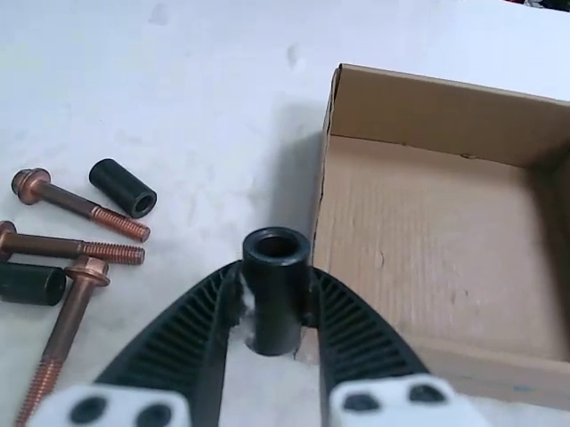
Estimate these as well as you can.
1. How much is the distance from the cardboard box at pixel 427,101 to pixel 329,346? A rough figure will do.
18 centimeters
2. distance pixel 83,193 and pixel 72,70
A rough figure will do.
12 centimeters
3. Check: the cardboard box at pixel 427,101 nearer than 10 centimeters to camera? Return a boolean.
false
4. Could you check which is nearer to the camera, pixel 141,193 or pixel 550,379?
pixel 550,379
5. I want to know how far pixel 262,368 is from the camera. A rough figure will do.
18 centimeters
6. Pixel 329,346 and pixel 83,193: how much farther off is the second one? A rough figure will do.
14 centimeters
